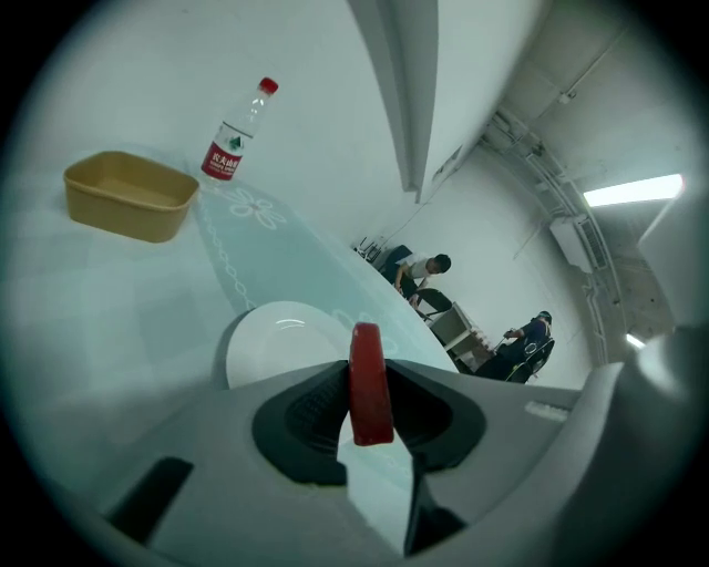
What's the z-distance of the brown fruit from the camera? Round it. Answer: not found
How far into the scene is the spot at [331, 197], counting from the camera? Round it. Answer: 37 inches
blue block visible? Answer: no
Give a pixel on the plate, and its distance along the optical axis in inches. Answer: [267, 346], 6 inches
